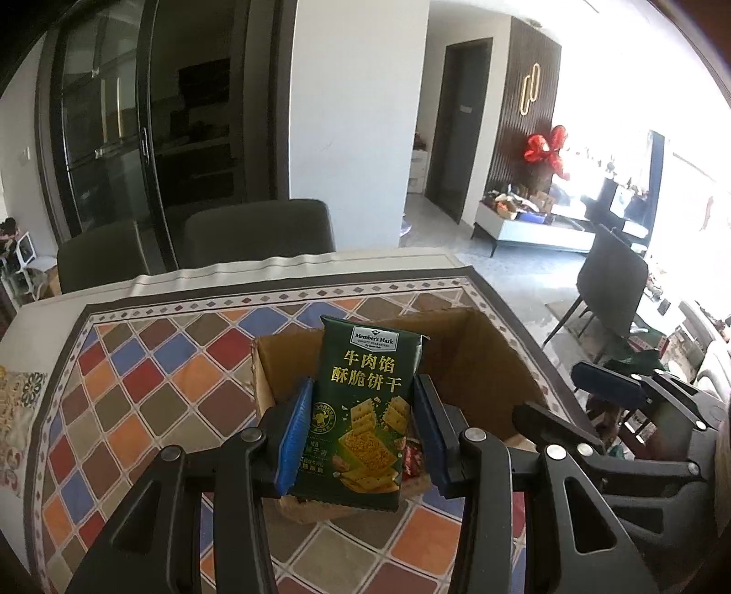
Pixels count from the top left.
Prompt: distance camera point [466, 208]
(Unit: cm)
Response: approx. 256.1cm

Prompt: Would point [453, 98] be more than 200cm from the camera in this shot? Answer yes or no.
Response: yes

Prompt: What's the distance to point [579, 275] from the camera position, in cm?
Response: approx. 114.7cm

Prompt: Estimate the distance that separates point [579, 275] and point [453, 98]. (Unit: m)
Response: approx. 2.701m

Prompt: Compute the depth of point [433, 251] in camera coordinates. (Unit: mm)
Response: approx. 696mm

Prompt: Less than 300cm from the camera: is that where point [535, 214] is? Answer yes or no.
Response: yes

